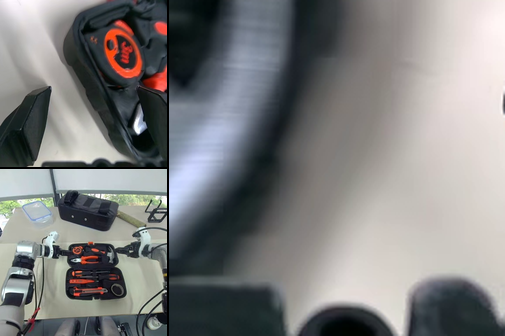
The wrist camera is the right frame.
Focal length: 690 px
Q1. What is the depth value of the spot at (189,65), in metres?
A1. approximately 0.157 metres

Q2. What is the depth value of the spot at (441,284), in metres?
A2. approximately 0.060 metres

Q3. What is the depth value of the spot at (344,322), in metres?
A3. approximately 0.058 metres

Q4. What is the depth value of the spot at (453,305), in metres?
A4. approximately 0.058 metres

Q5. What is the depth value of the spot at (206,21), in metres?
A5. approximately 0.159 metres

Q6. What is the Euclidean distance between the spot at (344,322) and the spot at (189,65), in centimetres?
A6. approximately 11.1 centimetres

